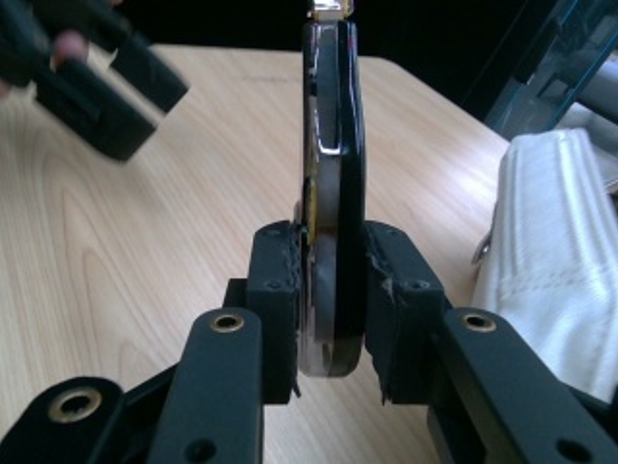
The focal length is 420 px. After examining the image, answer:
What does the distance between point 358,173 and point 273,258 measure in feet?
0.083

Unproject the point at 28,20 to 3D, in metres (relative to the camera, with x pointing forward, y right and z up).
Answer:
(0.148, -0.103, 0.077)

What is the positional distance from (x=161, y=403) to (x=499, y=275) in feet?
0.387

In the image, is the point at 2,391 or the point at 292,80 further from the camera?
the point at 292,80

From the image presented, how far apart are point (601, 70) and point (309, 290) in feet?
10.858

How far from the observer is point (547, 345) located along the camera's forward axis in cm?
11.4

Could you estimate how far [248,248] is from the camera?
244 millimetres

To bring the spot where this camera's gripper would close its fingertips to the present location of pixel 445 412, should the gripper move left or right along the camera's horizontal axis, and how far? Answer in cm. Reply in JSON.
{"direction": "right", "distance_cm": 1.9}

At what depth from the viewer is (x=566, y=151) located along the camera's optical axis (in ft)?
0.628

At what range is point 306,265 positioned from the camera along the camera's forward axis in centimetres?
9.2

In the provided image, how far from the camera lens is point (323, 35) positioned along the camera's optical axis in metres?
0.091

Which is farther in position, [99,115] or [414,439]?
[414,439]

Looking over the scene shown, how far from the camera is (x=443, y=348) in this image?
0.071 meters

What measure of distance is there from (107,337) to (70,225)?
0.245 feet

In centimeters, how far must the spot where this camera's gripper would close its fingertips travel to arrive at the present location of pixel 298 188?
19.6

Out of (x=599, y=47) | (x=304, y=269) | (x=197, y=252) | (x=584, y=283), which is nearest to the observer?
(x=304, y=269)

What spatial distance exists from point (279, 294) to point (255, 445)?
31 millimetres

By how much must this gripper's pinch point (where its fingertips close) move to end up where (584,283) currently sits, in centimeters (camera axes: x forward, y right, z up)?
(0.9, 7.4, -0.8)

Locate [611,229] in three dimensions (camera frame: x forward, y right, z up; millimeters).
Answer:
(138, 97, 1)

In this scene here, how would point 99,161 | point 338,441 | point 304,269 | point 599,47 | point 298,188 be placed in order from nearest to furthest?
point 304,269 → point 338,441 → point 99,161 → point 298,188 → point 599,47

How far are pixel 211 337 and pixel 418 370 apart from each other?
0.039 m

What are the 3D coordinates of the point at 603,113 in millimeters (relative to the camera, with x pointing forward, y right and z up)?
(2762, 1896, 767)

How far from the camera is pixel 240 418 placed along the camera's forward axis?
0.168 feet

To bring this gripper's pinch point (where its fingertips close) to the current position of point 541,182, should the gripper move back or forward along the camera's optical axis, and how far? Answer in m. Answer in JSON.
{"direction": "forward", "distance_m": 0.063}

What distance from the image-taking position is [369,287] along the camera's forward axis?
0.089 metres

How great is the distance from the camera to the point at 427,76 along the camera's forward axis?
53.07 inches

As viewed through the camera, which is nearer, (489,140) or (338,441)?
(338,441)
